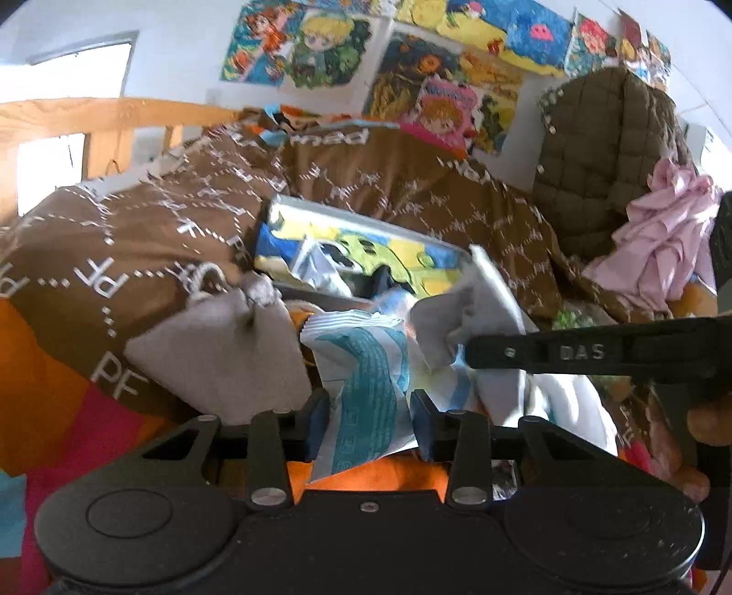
Point 271,265 lies at roughly 285 millimetres from the camera.
The camera's distance to point 234,224 comes out to 330 millimetres.
Looking through the camera, the quilted brown jacket at pixel 604,151 is about 683 millimetres away.
The camera's distance to point 524,214 is greater than its distance to the grey drawstring pouch at pixel 215,347 by 527 millimetres.
With point 511,453 set to zero depth, point 87,379 sits at 47 millimetres.
The cloth at pixel 462,330 appears at a camera distance of 184 millimetres.
